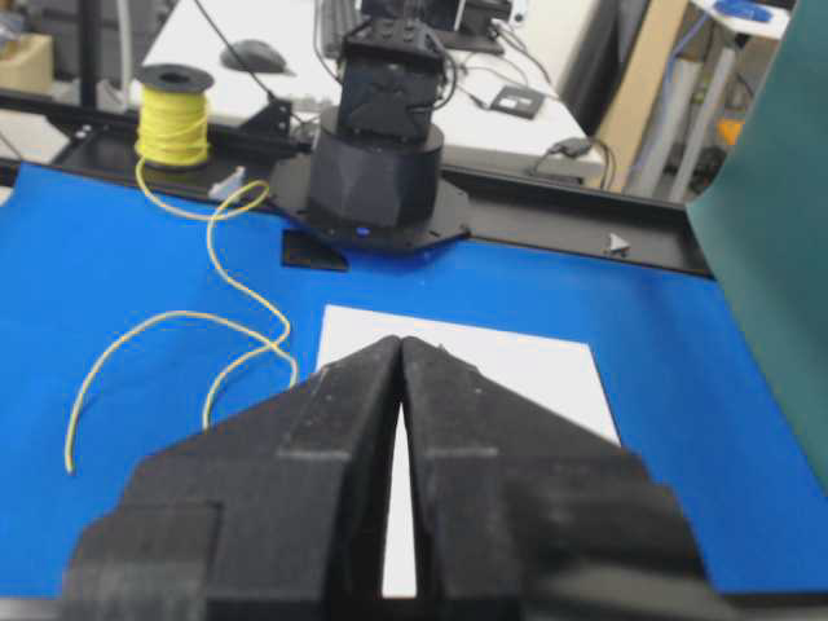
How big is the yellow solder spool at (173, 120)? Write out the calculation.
Actual span ≈ 9.2 cm
Edges: (172, 169), (176, 64)
Span in the image = √((176 − 172)² + (169 − 64)²) = 105 px
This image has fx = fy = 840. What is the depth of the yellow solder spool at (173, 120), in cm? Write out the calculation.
Distance from the camera = focal length × actual span ÷ span in the image = 840 × 9.2 ÷ 105 = 73.6 cm
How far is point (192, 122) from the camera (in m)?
0.718
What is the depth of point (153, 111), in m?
0.705
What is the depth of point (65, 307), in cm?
52.6
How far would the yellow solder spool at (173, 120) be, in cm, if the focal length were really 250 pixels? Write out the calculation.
Distance from the camera = focal length × actual span ÷ span in the image = 250 × 9.2 ÷ 105 = 21.9 cm
